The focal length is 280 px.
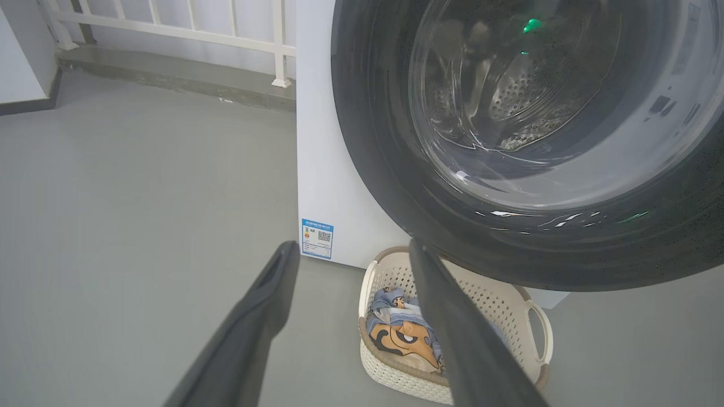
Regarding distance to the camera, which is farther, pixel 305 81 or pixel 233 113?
pixel 233 113

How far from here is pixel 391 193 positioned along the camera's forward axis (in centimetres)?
44.7

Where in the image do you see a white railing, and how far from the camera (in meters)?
[169,27], 1.167 meters

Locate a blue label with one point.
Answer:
(317, 238)

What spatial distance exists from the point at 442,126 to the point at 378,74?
130mm

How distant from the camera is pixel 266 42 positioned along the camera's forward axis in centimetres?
114.0

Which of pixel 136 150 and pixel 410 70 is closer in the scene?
pixel 410 70

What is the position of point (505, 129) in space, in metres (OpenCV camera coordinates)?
(0.219, -0.097, 0.423)

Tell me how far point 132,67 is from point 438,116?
4.736 feet

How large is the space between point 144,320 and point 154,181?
1.435ft

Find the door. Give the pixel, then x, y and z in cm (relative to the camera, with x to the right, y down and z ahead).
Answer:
[384, 169], at (3.8, -3.8, 42.8)

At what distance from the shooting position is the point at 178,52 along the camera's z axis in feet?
4.272

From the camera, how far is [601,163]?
0.406m

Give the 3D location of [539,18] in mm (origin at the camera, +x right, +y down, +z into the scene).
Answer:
(216, -212, 330)

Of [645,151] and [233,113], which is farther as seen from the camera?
[233,113]

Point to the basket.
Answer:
(538, 328)

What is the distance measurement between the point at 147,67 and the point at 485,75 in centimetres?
146.4

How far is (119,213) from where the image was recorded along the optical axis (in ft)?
2.245

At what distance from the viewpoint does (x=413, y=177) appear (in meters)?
0.431

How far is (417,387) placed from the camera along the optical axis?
0.411m

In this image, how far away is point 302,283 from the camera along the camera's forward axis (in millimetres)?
601
